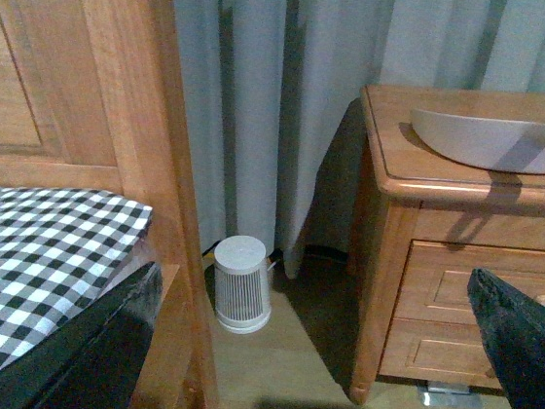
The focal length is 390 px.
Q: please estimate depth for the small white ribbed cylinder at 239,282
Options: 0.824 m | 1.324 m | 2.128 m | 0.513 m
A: 0.824 m
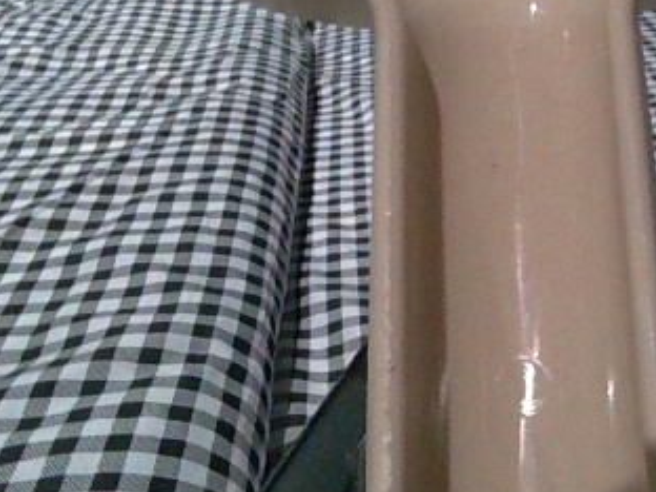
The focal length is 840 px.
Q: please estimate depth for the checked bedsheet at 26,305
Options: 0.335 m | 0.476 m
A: 0.476 m
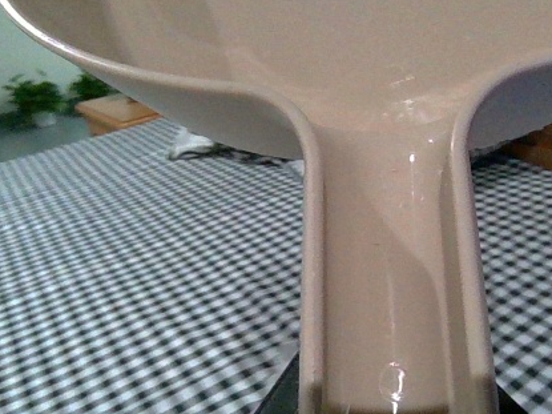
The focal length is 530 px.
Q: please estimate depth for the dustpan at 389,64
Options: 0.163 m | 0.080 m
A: 0.163 m
